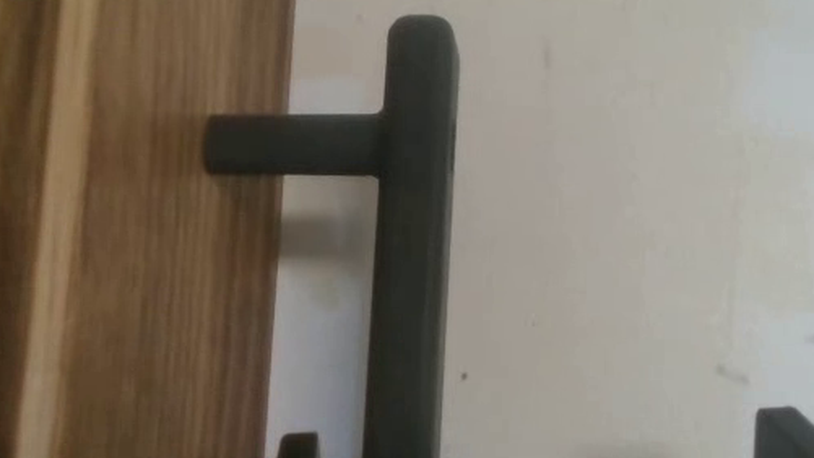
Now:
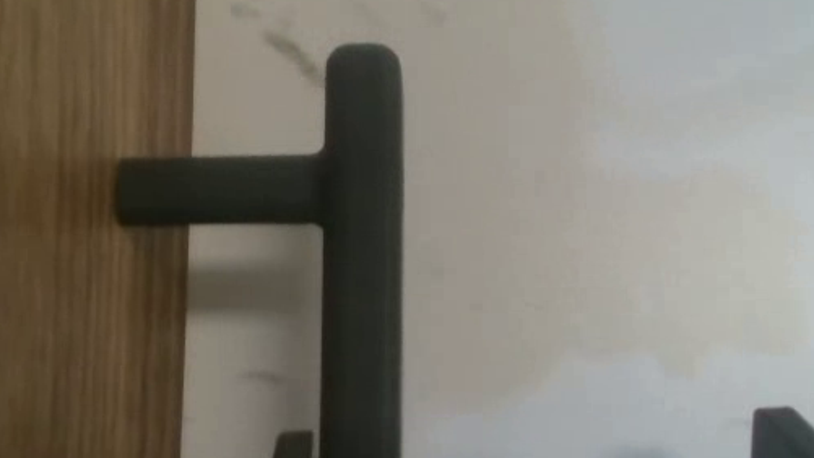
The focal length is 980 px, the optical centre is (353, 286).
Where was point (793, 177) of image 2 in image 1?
out of view
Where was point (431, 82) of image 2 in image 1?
out of view
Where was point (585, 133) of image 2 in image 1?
out of view
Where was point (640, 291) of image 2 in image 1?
out of view
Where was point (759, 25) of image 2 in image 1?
out of view
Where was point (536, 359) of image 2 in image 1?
out of view
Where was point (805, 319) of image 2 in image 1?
out of view
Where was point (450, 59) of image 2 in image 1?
out of view
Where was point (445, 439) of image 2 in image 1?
out of view
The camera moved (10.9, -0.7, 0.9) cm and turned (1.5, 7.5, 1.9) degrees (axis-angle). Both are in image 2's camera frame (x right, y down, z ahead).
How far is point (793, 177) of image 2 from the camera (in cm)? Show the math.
Match in image 1: out of view, so can't triangulate
Estimated depth ≈ 24.3 cm
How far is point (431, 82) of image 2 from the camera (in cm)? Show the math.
Match in image 1: out of view, so can't triangulate
Estimated depth ≈ 25.8 cm
